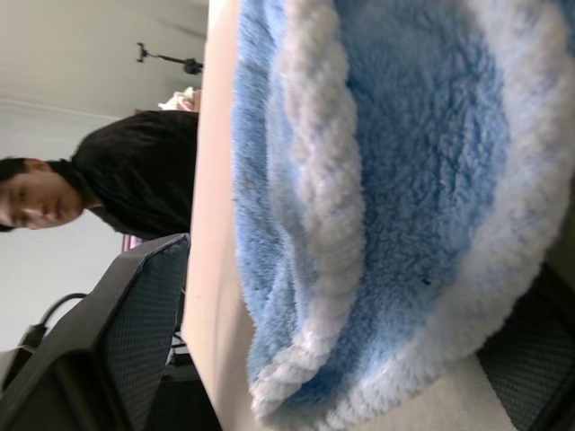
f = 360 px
From the viewpoint of this photo, the spot at pixel 391,263 is 6.4 cm away.
The photo places the spot at pixel 254,232 at a depth of 9.5 cm.
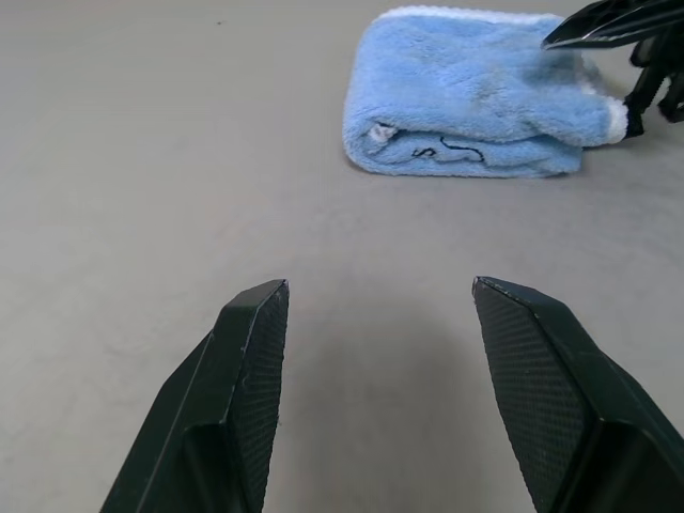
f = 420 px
From the viewpoint of this photo, the spot at pixel 206,247 is 19.0 cm away.
The photo places the spot at pixel 641,402 at a depth of 6.0 cm.
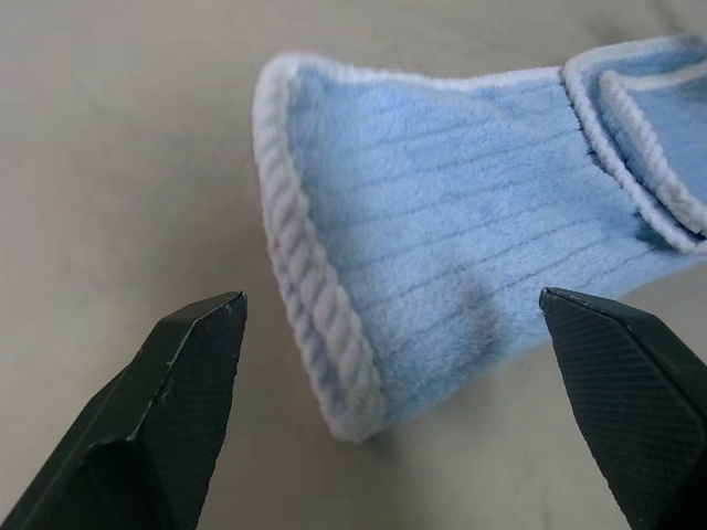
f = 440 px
From the viewpoint of this photo, the spot at pixel 498,495 is 12.7 cm away.
The photo places the spot at pixel 457,484 at a depth of 12.4 cm.
